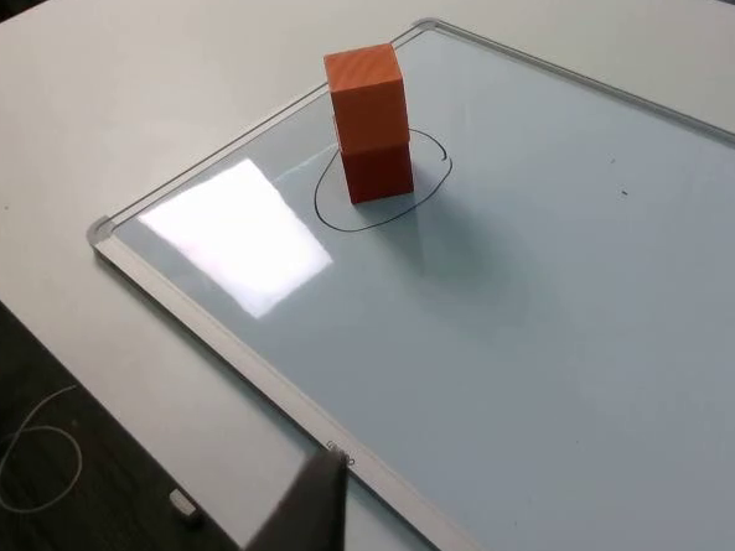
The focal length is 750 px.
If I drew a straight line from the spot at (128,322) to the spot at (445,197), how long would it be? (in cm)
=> approximately 24.7 cm
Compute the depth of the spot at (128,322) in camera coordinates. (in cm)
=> approximately 52.2 cm
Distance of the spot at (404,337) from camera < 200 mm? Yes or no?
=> no
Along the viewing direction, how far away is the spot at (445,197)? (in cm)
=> approximately 57.5 cm
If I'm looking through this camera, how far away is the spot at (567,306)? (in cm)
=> approximately 48.6 cm
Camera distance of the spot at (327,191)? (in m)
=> approximately 0.596 m
